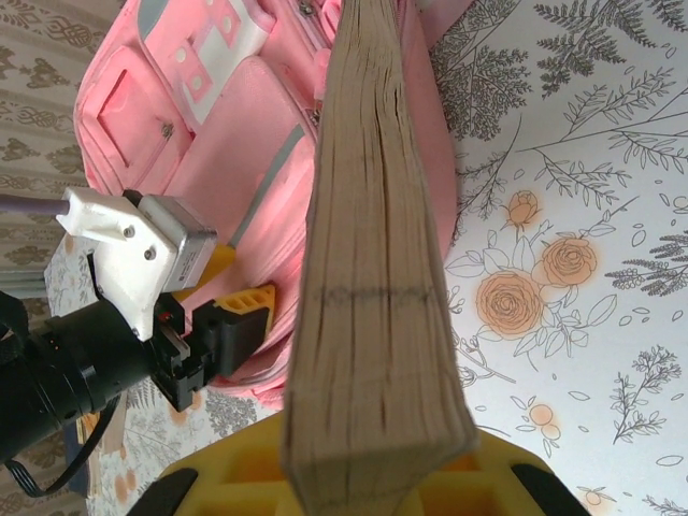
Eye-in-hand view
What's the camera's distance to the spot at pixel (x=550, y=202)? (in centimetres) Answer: The camera is separated from the spot at pixel (x=550, y=202) by 23.4 cm.
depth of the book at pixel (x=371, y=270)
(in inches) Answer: The book at pixel (x=371, y=270) has a depth from the camera of 2.5 in.
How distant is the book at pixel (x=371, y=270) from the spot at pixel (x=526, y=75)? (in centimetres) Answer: The 3D distance between the spot at pixel (x=526, y=75) and the book at pixel (x=371, y=270) comes to 23.3 cm.
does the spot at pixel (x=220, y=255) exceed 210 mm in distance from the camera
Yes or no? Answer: yes
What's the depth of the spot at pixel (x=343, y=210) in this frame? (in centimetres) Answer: The distance between the lens and the spot at pixel (x=343, y=210) is 6.7 cm.
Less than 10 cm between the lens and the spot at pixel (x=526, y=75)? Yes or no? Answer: no
